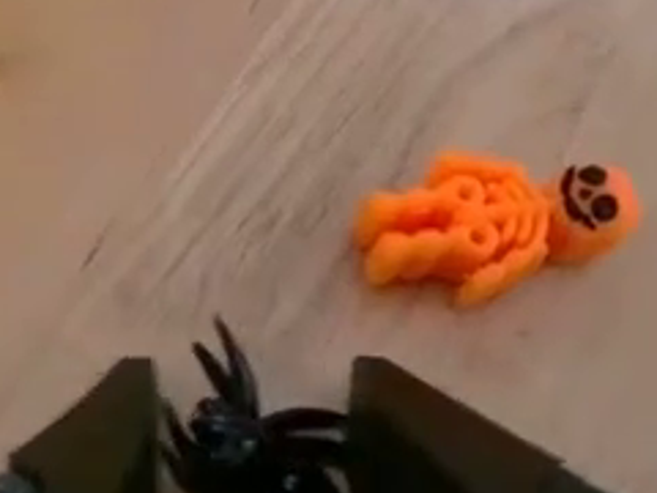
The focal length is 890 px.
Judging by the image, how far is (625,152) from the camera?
0.108 metres

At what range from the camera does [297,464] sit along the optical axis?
3.51 inches

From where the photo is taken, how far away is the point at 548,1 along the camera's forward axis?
0.115 metres

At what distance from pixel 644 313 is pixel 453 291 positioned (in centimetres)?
2.1

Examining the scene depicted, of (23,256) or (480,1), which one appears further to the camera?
(480,1)

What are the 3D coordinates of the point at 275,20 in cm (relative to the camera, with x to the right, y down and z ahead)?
(-0.7, -2.7, 10.7)

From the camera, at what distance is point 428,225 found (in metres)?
0.097

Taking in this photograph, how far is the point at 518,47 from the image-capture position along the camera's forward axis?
11.1 cm

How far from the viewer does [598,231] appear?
9.9cm

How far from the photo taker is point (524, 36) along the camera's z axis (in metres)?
0.112

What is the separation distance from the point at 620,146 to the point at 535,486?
0.049 meters

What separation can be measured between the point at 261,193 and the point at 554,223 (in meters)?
0.031

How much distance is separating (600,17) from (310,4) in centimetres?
3.5

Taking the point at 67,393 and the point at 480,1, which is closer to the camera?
the point at 67,393

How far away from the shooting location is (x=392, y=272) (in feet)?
0.313

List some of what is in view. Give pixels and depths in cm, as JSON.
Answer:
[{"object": "black spider", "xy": [266, 488], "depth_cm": 8.8}]

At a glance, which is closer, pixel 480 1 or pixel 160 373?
pixel 160 373

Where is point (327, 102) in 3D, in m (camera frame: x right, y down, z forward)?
(-0.001, -0.017, 0.104)
